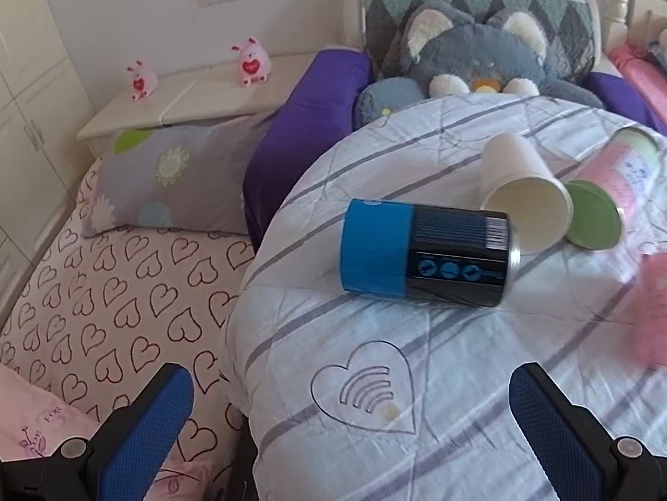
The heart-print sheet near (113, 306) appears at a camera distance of 867 millimeters.
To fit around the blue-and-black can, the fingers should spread 60 millimeters.
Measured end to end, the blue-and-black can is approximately 114 millimeters.
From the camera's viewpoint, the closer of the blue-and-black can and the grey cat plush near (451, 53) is the blue-and-black can.
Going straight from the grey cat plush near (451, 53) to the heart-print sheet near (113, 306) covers 1075 millimeters.
